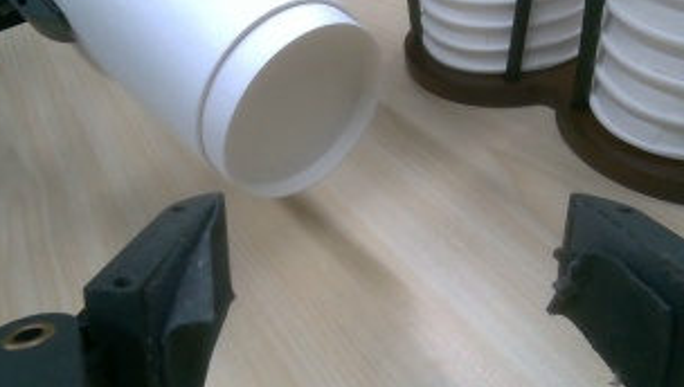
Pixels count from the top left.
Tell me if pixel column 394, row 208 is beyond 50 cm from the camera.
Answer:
No
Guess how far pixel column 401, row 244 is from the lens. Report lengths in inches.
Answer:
Around 7.3 in
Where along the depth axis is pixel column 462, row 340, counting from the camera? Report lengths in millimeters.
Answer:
Around 154 mm
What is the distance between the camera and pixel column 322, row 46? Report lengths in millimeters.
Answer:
Around 128 mm
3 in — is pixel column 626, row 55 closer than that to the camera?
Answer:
No
